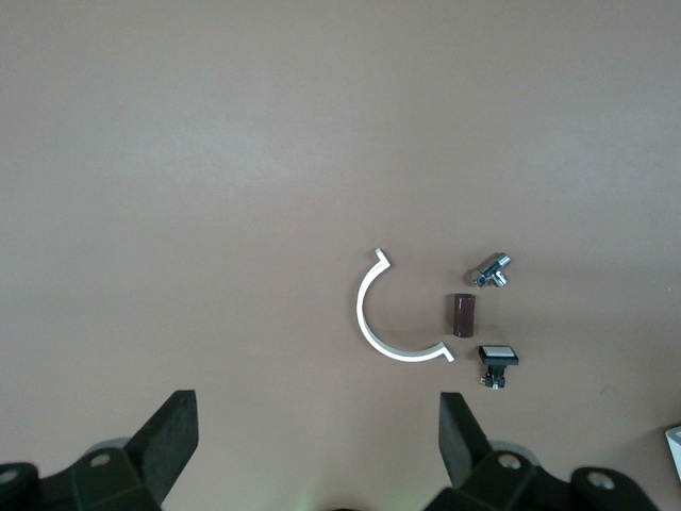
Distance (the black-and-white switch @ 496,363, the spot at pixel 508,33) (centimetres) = 46
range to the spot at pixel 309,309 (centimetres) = 64
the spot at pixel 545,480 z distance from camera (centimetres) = 11
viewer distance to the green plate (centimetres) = not in the image
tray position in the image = not in view
